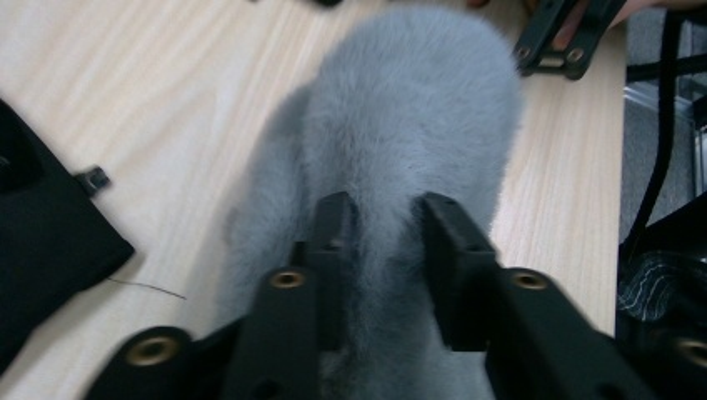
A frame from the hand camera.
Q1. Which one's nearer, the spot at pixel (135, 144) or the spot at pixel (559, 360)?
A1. The spot at pixel (559, 360)

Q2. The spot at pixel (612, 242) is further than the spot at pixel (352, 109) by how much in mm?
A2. About 81mm

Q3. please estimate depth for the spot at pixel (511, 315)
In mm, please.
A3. About 63mm

